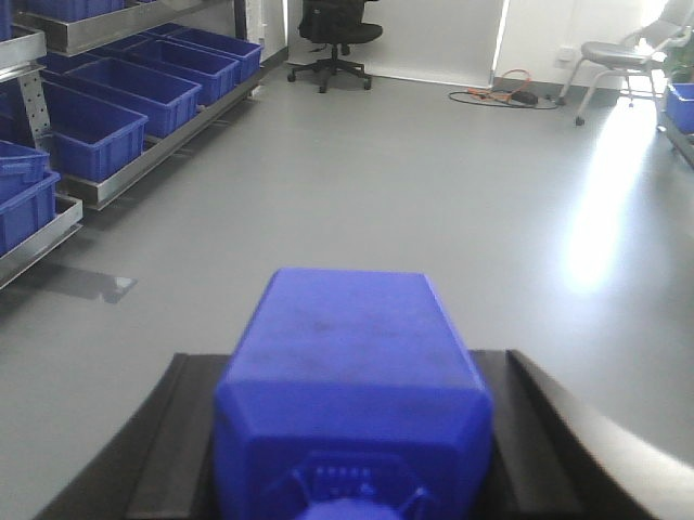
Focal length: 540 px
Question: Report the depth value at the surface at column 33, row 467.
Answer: Looks like 120.8 centimetres.

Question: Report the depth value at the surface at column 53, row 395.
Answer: Looks like 138.6 centimetres.

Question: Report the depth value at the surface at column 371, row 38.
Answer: Looks like 384.4 centimetres.

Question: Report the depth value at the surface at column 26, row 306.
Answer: Looks like 168.5 centimetres.

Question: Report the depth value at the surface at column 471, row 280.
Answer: Looks like 192.2 centimetres.

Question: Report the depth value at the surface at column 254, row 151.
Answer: Looks like 286.6 centimetres.

